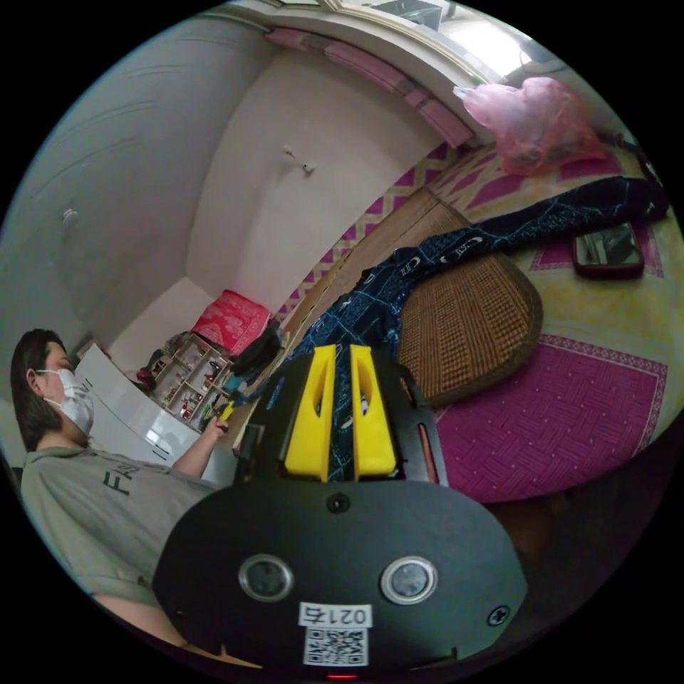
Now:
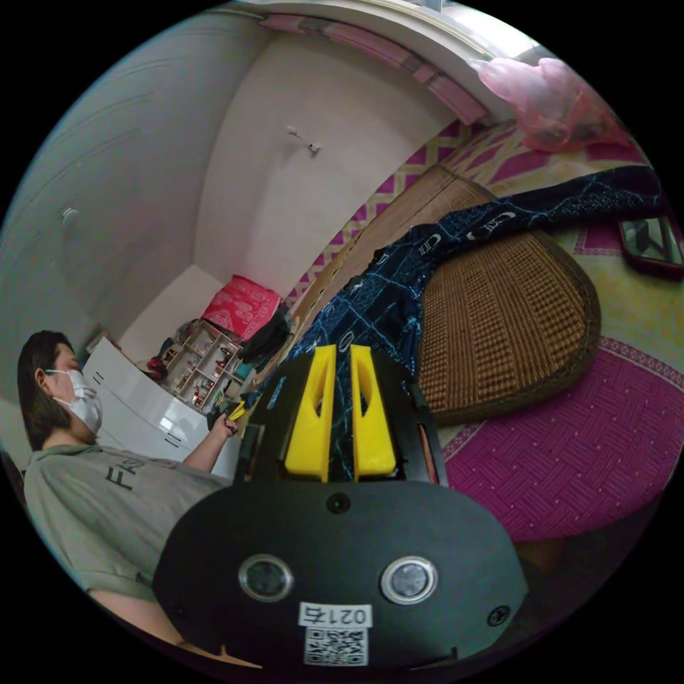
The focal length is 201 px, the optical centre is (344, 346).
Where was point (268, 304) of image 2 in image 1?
[258, 320]
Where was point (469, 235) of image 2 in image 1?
[443, 259]
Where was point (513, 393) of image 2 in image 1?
[468, 383]
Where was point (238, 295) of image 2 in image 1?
[228, 309]
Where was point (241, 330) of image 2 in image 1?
[230, 345]
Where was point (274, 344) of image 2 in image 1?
[265, 357]
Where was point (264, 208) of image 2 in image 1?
[258, 225]
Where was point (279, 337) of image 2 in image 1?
[270, 351]
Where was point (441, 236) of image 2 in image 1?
[420, 258]
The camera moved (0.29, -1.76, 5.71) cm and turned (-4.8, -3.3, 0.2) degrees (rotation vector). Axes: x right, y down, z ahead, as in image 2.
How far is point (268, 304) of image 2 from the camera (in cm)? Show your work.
In image 1: (258, 320)
Lens distortion: small
Corrected for the turn = (258, 320) rotated by (4.8, 3.3, -0.2) degrees = (270, 304)
Disparity in x = 270 - 268 = 2 px, too small to triangulate
Estimated depth ≈ 338.3 cm
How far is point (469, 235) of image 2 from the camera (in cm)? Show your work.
In image 1: (443, 259)
Lens distortion: too large to triangulate
Estimated depth ≈ 29.9 cm
